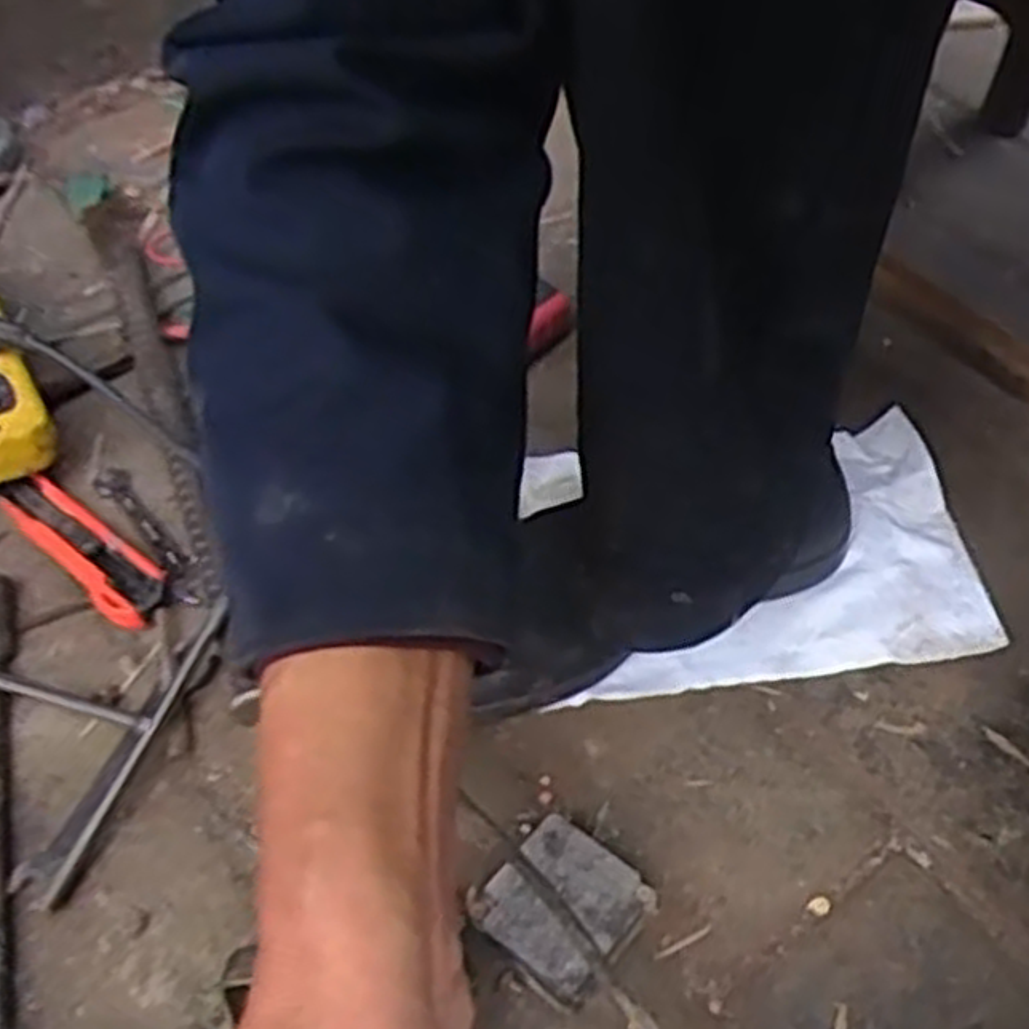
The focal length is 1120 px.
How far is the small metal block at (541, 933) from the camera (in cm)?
49.8
